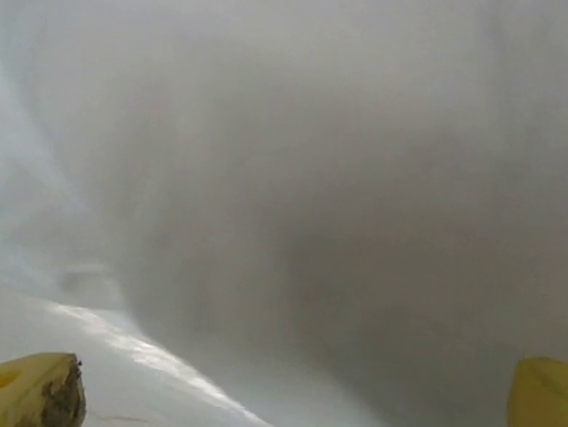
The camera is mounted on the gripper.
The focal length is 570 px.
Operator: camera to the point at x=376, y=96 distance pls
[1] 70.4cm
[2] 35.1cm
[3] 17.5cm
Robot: 3
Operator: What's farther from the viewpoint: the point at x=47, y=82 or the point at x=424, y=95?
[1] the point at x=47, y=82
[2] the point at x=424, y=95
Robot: 1
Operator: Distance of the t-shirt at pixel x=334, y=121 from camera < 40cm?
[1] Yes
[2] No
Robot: 1
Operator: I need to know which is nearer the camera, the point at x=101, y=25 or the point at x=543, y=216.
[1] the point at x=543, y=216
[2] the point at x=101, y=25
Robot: 1
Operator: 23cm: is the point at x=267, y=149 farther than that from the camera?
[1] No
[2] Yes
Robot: 1
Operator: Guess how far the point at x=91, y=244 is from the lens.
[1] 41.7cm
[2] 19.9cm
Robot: 2
